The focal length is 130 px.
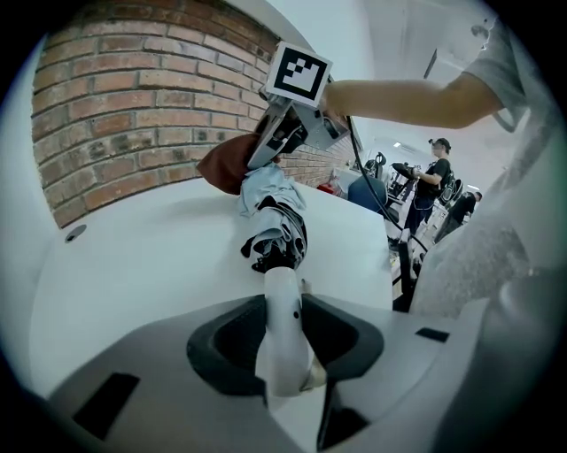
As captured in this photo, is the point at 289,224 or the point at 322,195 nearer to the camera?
the point at 289,224

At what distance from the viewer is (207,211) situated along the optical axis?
0.853ft

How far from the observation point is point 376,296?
147 mm

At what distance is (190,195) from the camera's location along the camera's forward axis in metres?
0.308

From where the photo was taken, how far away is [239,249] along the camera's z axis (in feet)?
0.614

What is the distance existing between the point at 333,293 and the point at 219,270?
0.466 feet

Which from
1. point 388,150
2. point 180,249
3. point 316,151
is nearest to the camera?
point 180,249

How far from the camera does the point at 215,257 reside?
0.166 m

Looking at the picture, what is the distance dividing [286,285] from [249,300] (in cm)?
3.6

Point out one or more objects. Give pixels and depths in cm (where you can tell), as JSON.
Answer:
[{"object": "bunched canopy", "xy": [276, 222], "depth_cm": 14.7}, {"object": "person", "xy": [434, 172]}]

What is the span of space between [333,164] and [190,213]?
1.990 metres

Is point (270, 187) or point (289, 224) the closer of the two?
point (289, 224)

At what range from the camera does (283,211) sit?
0.158 m

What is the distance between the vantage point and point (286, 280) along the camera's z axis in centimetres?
11.9

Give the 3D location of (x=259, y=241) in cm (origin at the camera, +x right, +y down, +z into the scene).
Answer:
(-2.8, 1.4, 14.3)

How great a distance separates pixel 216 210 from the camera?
0.881 ft

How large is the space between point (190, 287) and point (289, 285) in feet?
0.355

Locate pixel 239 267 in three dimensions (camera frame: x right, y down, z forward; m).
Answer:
(-0.057, 0.050, 0.161)
